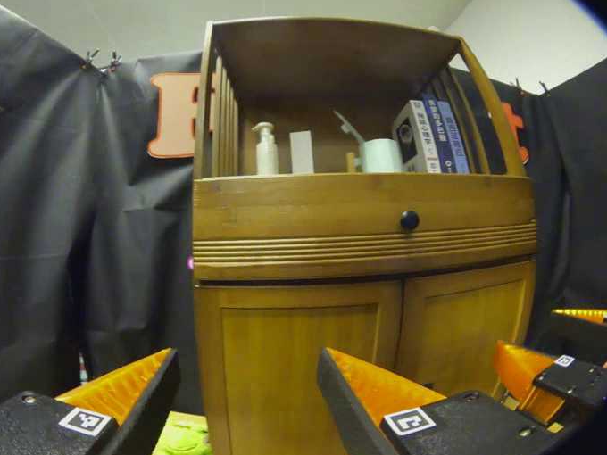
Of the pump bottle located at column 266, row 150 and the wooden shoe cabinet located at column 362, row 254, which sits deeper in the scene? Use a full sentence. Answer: Of the pump bottle located at column 266, row 150 and the wooden shoe cabinet located at column 362, row 254, the one farther from the camera is the pump bottle.
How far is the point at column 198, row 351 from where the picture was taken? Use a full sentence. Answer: The camera sees the point at column 198, row 351 at a depth of 329 millimeters.
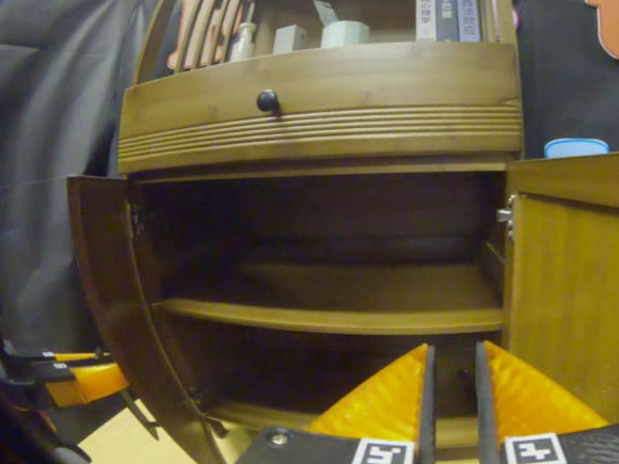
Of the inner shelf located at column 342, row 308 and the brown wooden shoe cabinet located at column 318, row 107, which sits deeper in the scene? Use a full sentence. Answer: Of the inner shelf located at column 342, row 308 and the brown wooden shoe cabinet located at column 318, row 107, the one farther from the camera is the inner shelf.
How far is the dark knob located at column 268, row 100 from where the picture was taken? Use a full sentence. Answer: The camera sees the dark knob located at column 268, row 100 at a depth of 348 millimeters.
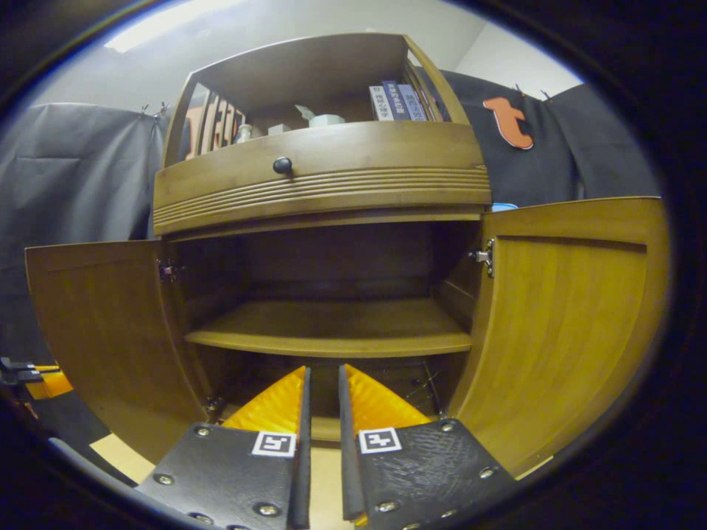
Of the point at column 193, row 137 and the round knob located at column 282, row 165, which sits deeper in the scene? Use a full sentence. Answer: Of the point at column 193, row 137 and the round knob located at column 282, row 165, the one farther from the camera is the point at column 193, row 137.
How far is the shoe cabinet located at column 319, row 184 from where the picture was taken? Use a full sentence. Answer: The camera sees the shoe cabinet located at column 319, row 184 at a depth of 278 millimeters.
